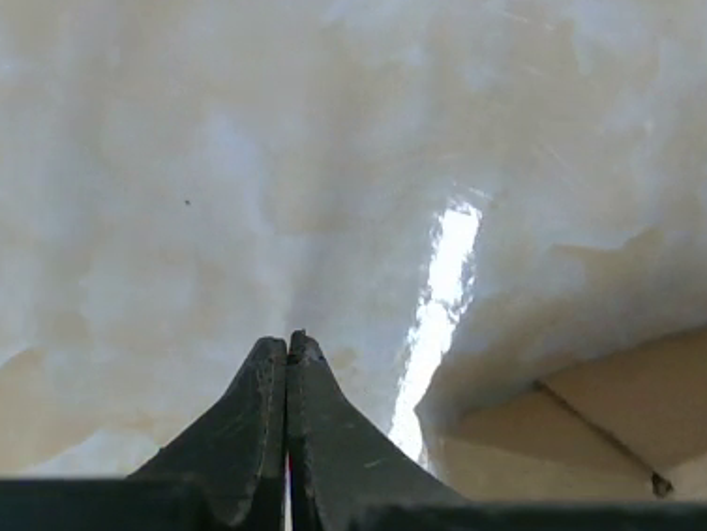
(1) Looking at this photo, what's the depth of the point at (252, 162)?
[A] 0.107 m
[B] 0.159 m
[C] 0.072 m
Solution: [B] 0.159 m
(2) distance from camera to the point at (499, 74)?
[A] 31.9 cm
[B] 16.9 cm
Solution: [B] 16.9 cm
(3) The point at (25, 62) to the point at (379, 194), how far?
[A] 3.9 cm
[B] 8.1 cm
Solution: [B] 8.1 cm
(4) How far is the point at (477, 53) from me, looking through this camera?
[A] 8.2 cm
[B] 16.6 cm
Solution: [B] 16.6 cm
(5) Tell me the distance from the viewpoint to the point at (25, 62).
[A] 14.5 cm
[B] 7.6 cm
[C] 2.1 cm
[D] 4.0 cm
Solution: [A] 14.5 cm
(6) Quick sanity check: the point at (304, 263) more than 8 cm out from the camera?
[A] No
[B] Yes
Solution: [B] Yes
